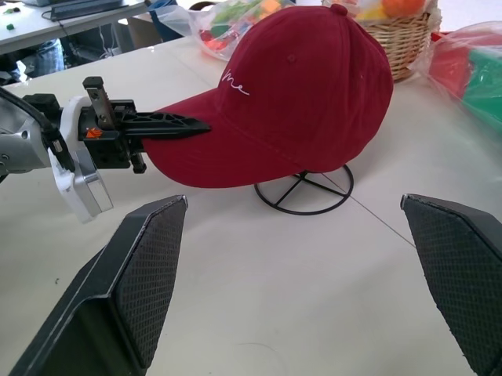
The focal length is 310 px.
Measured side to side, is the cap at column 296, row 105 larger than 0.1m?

yes

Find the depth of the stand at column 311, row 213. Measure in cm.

34.9cm

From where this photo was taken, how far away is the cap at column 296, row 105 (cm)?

28.1cm

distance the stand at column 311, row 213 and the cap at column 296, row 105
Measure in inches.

5.0in

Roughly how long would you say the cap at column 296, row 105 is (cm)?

21.7cm

